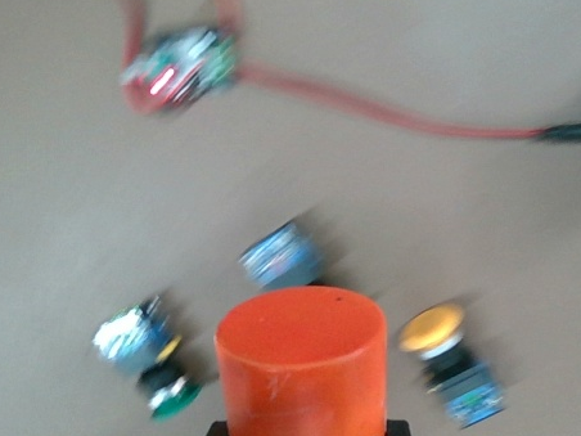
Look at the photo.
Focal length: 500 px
Checking: how far is the orange cylinder at (301, 395) from my camera right now? [mm] 111 millimeters
Depth-wise, the spot at pixel (63, 59) or the spot at pixel (559, 81): which comes first? the spot at pixel (559, 81)
Please report the distance between the lens and the spot at pixel (251, 338). [mm] 121 millimeters
How far away does the spot at pixel (109, 3) sit from the point where this was shot? [mm] 326 millimeters
Check whether the spot at pixel (540, 41) lies at a greater depth than the spot at pixel (485, 345). no
Tell me the distance from the camera to the spot at pixel (310, 270). [mm] 314 millimeters
